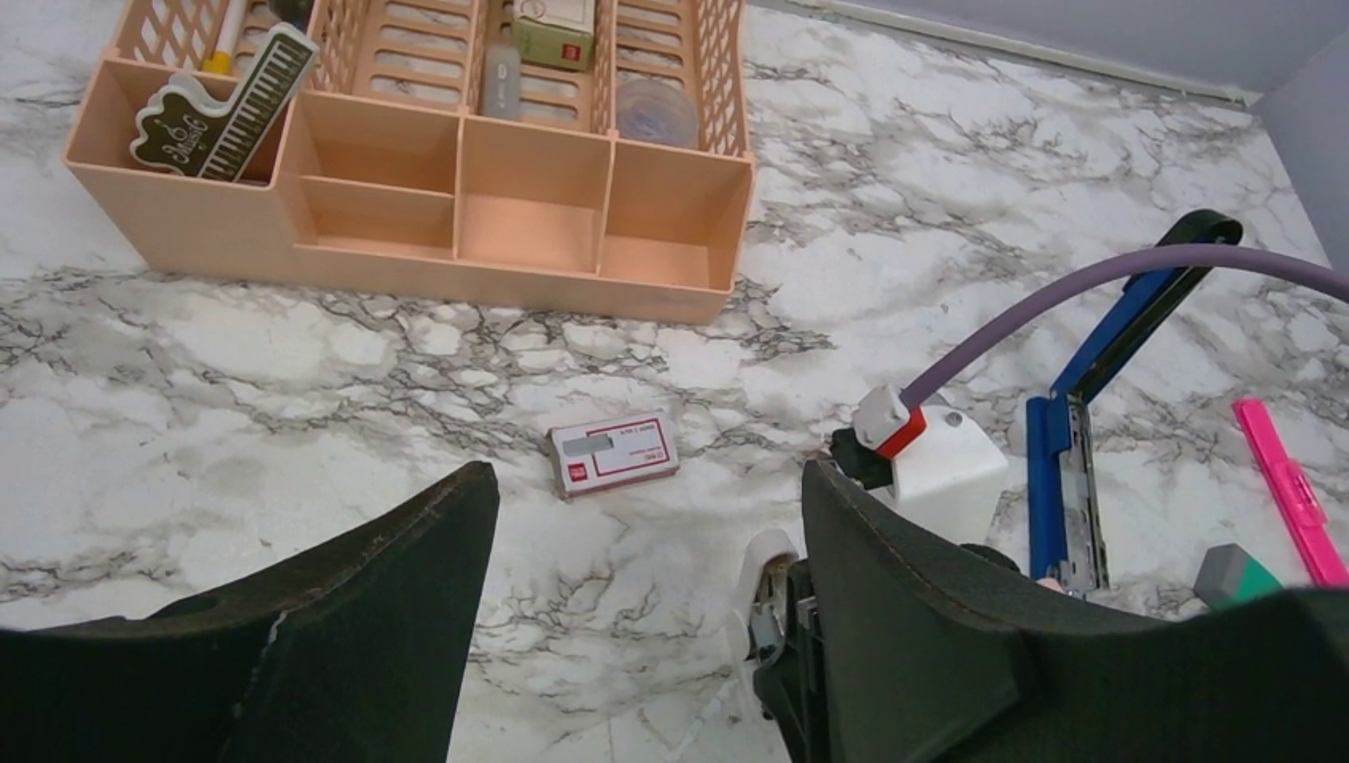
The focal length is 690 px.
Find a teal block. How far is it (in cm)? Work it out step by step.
Location: (1236, 574)
Edges: (1195, 585), (1260, 564)
Span in pixels = √((1260 − 1195)² + (585 − 564)²) = 68 px
Physical span ≈ 4.4 cm
Distance = focal length × physical span / span in pixels = 690 × 4.4 / 68 = 44.6 cm
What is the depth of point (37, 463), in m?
0.33
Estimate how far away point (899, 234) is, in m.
0.53
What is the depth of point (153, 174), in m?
0.31
